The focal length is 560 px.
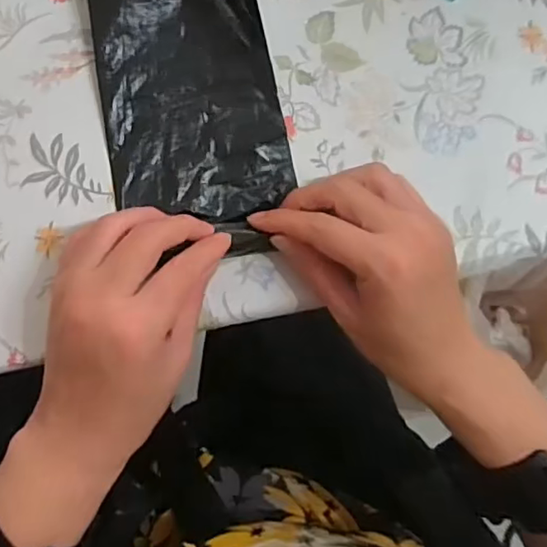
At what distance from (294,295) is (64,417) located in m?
0.146

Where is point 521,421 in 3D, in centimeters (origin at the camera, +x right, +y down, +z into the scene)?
(12.3, 7.0, 34.2)

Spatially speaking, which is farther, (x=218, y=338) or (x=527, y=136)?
(x=218, y=338)

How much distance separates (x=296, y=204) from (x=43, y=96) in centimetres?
17.5

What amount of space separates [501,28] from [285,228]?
0.216 m

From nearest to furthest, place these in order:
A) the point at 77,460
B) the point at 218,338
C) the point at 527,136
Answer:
the point at 77,460 < the point at 527,136 < the point at 218,338

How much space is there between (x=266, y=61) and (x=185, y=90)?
0.056 meters

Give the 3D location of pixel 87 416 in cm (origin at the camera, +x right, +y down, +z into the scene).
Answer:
(-9.1, 6.6, 27.9)

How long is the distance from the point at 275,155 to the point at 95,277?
0.141 m

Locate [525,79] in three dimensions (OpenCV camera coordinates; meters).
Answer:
(0.166, -0.133, 0.389)

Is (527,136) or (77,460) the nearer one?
(77,460)

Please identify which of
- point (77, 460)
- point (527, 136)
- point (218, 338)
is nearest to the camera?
point (77, 460)

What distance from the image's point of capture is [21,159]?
32.7cm

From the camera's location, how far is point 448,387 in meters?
0.336

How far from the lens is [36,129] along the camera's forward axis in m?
0.328

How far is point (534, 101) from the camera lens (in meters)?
0.390

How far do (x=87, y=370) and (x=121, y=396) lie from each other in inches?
0.81

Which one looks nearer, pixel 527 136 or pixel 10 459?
pixel 10 459

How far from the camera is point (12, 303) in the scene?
32.5 cm

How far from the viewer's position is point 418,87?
1.238 ft

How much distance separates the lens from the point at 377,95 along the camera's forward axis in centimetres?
37.0

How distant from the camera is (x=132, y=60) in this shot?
0.331 meters

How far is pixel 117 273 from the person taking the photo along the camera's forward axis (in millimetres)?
281
